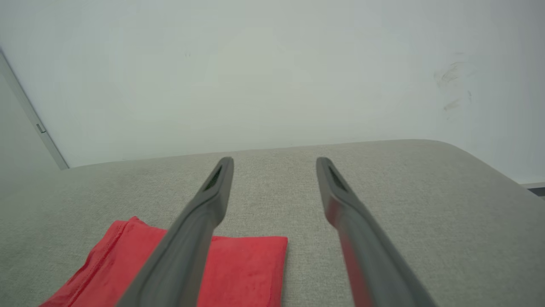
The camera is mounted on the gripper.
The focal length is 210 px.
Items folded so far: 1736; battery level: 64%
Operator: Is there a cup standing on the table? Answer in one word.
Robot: No
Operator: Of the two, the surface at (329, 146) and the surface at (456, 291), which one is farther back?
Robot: In this photo, of the surface at (329, 146) and the surface at (456, 291), the more distant one is the surface at (329, 146).
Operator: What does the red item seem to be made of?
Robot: It seems to be made of soft fabric.
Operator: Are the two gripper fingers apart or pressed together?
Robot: Apart, with a gap between them
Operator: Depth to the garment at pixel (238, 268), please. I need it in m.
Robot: The distance from the camera to the garment at pixel (238, 268) is 0.213m.
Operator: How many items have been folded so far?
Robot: 1736 items
